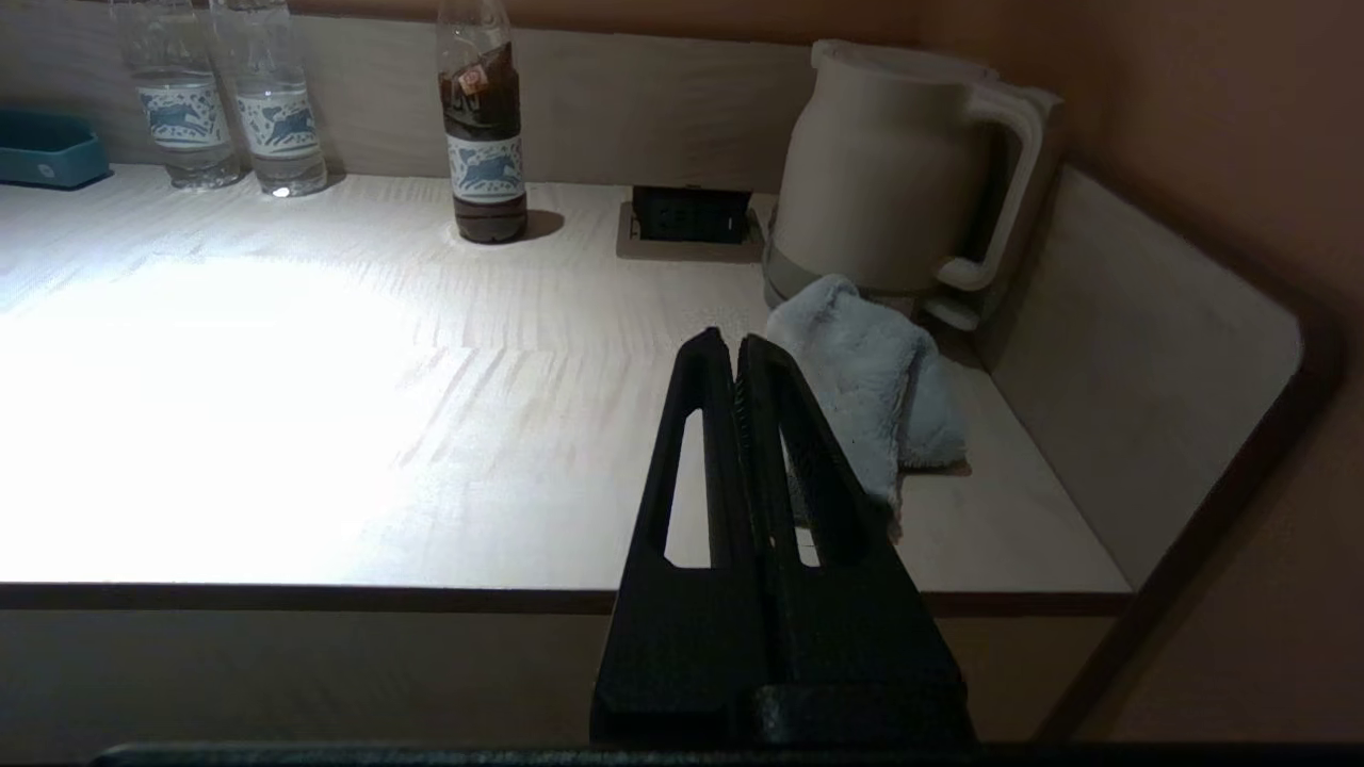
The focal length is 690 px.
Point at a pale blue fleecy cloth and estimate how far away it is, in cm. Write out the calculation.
Position in the image: (869, 360)
Edge pixels: (814, 283), (932, 466)
Apparent size = √((932 - 814)² + (466 - 283)²) = 218 px
Physical size ≈ 12.8 cm
Distance = focal length × physical size / apparent size = 690 × 12.8 / 218 = 40.5 cm
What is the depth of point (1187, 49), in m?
0.340
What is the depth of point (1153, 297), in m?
0.335
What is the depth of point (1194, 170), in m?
0.336
